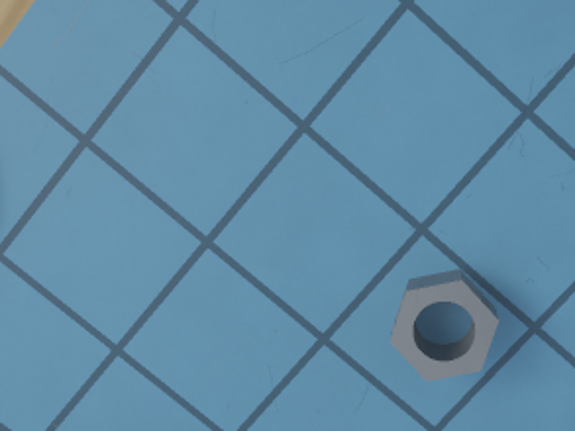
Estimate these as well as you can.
The vector from pixel (42, 363) to the nut located at (450, 353) has a length of 150 millimeters.
The range offset of pixel (30, 310) beyond the nut located at (450, 353) is 41 millimeters.
Measured in 3D, the distance from pixel (511, 187) to pixel (440, 279) is 40 millimeters.
In camera coordinates, pixel (511, 187) has a depth of 221 millimeters.
Ranking pixel (440, 279) and pixel (42, 363) by depth, the farther comes out as pixel (42, 363).
The depth of pixel (397, 175) is 229 millimeters.
Pixel (195, 412) sits 257 millimeters from the camera.
The straight-line distance between pixel (397, 175) and pixel (30, 310) is 142 millimeters.
